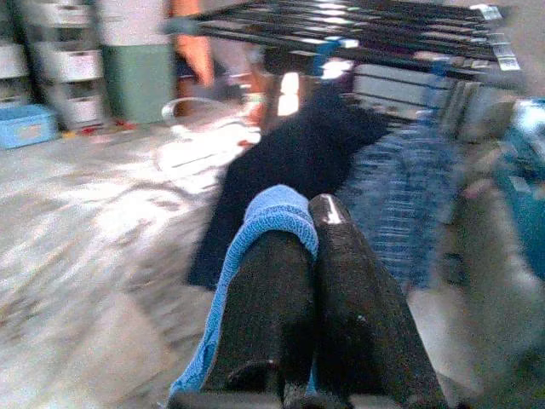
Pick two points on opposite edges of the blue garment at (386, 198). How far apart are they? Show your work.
True span: about 14.9 cm
Edge pixels: (343, 185), (440, 214)
Span in pixels = sqrt((440 - 343)^2 + (214 - 185)^2) = 101 px
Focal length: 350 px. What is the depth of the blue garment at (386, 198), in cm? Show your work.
Depth = focal length * true span / span in pixels = 350 * 14.9 / 101 = 51.6 cm
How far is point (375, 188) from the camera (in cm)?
48.2
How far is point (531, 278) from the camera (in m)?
0.817
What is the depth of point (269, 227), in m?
0.070
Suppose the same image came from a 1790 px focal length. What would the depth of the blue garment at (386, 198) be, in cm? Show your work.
Depth = focal length * true span / span in pixels = 1790 * 14.9 / 101 = 264.1 cm
